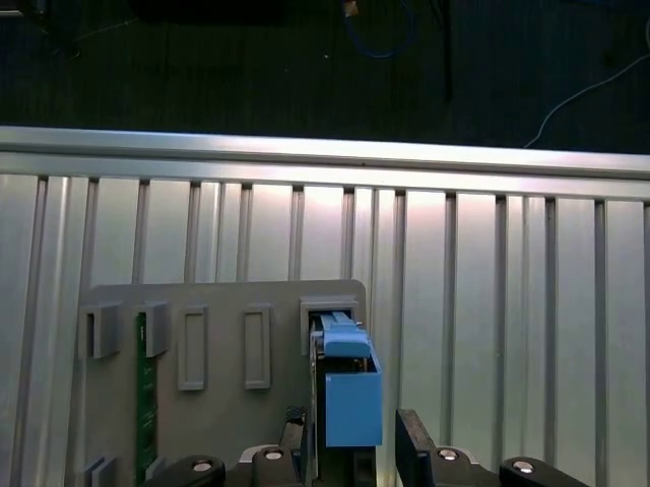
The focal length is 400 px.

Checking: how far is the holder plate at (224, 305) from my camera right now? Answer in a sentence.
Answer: The picture puts the holder plate at (224, 305) at a depth of 29.5 centimeters.
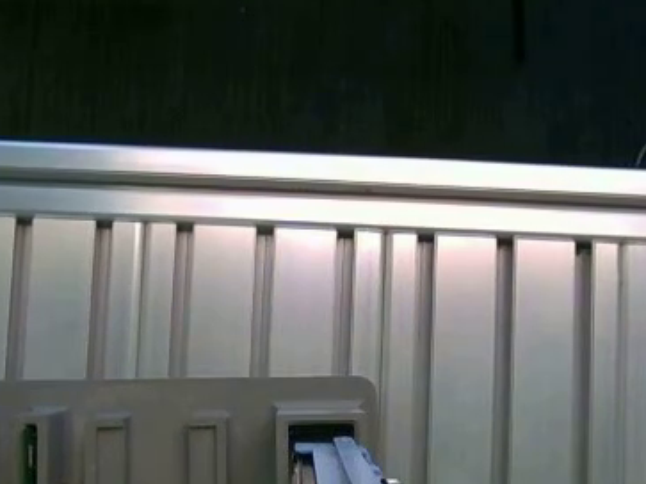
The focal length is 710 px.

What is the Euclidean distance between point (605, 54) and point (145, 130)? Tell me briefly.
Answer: The estimated distance from point (145, 130) to point (605, 54) is 79.0 centimeters.
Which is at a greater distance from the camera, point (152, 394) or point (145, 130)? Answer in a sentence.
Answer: Comparing how far point (152, 394) and point (145, 130) are from the camera, the farther is point (145, 130).
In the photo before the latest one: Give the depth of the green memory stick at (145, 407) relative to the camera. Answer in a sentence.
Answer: The estimated depth of the green memory stick at (145, 407) from the camera is 27.4 centimeters.
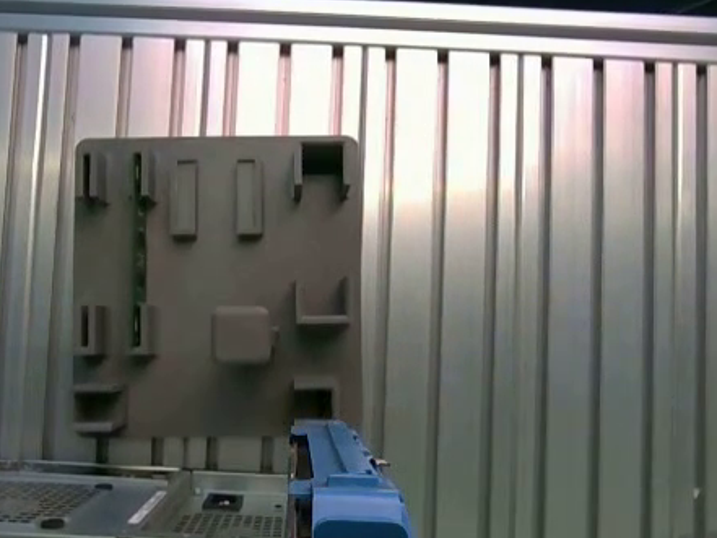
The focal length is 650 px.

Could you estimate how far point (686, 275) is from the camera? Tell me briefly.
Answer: The camera is separated from point (686, 275) by 50.2 centimeters.
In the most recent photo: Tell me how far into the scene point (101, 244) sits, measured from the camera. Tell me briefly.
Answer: Point (101, 244) sits 45.2 centimeters from the camera.
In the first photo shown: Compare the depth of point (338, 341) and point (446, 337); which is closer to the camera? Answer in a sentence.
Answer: Out of point (338, 341) and point (446, 337), closest to the camera is point (338, 341).
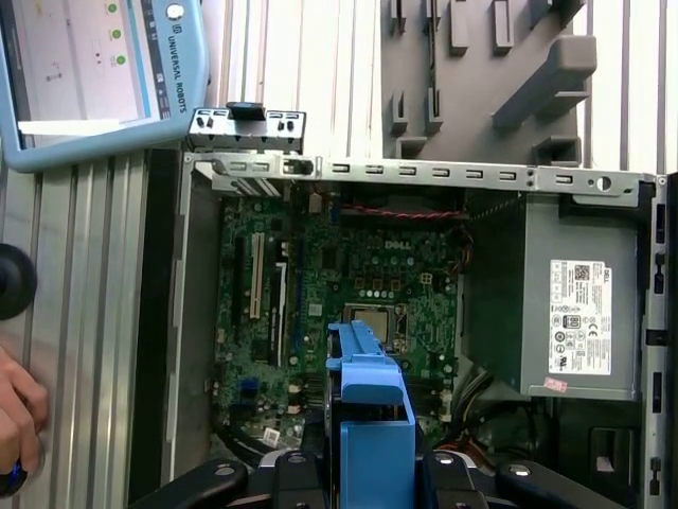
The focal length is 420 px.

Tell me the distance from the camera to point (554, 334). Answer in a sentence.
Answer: From where the picture was taken, point (554, 334) is about 28.4 centimeters away.
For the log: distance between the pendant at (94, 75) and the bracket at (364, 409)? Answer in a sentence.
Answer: The Euclidean distance from the pendant at (94, 75) to the bracket at (364, 409) measures 46.5 centimeters.
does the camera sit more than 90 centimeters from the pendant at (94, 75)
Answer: No
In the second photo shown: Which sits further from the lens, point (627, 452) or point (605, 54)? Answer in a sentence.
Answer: From the camera's viewpoint, the farther of point (605, 54) and point (627, 452) is point (605, 54).
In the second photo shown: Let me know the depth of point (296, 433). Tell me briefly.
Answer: Point (296, 433) appears at a camera distance of 30.6 centimeters.
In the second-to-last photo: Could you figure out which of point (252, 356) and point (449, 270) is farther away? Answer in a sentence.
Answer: When point (252, 356) and point (449, 270) are compared by camera distance, the farther is point (449, 270).
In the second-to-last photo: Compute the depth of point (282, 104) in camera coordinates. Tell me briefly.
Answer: The distance between the lens and point (282, 104) is 48.9 centimeters.
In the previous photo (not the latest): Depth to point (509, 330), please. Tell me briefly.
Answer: The distance from the camera to point (509, 330) is 48.3 centimeters.
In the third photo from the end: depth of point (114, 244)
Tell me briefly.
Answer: The distance between the lens and point (114, 244) is 34.4 centimeters.
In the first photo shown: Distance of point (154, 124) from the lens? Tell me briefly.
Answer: In camera coordinates, point (154, 124) has a depth of 112.7 centimeters.
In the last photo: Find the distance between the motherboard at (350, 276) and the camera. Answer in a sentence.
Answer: The distance from the camera to the motherboard at (350, 276) is 42.7 centimeters.
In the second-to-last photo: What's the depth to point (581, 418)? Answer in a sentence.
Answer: From the look of it, point (581, 418) is 47.9 centimeters from the camera.
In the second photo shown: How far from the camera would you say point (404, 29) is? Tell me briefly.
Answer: Point (404, 29) lies at roughly 122.9 centimeters from the camera.
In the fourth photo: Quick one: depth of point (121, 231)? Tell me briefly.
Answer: From the lens, point (121, 231) is about 45.1 centimeters away.
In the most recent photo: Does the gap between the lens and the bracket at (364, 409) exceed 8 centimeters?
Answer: Yes
